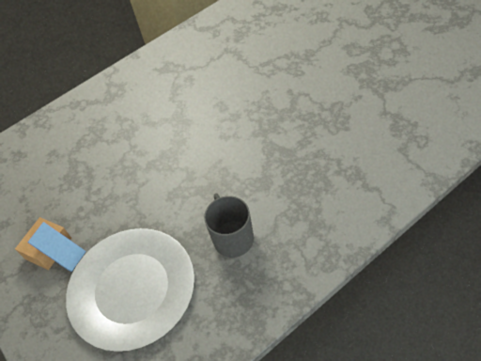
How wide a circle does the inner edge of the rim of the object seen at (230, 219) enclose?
approx. 8 centimeters

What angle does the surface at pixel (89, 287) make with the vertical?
approx. 74°

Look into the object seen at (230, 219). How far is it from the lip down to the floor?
approx. 9 centimeters

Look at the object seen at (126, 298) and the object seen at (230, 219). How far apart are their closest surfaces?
approx. 6 centimeters

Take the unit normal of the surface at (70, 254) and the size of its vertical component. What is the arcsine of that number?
approx. 47°

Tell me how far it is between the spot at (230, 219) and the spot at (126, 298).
approx. 27 centimeters

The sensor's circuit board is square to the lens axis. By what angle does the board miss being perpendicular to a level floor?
approx. 54°

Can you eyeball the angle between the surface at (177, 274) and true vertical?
approx. 78°

